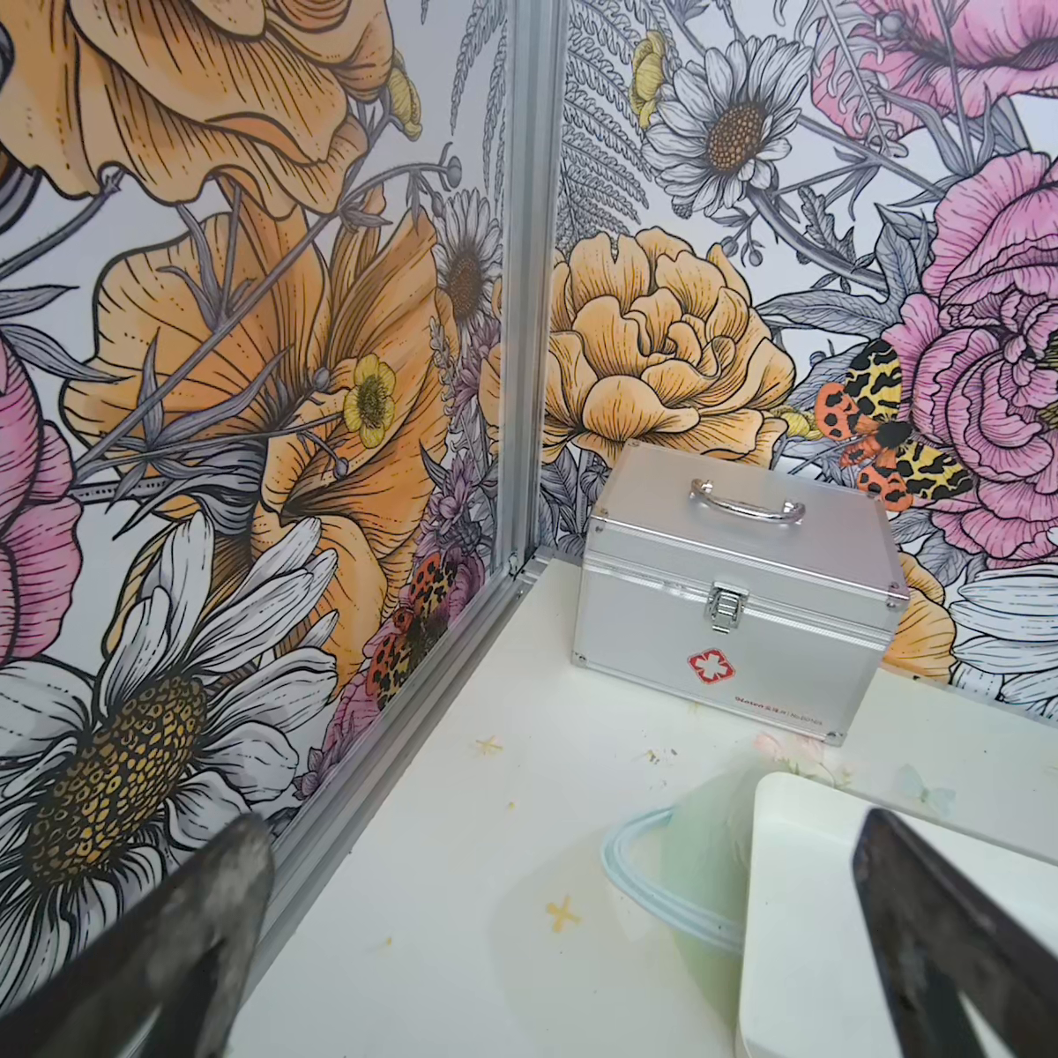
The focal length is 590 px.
**In a horizontally flipped, selfie-style version of this photo, is the white storage tray near (815, 1008) on the right or left?
(A) left
(B) right**
A

**If the white storage tray near (815, 1008) were pushed to the left in the image, would it end up nearer the photo's centre?
(A) no
(B) yes**
B

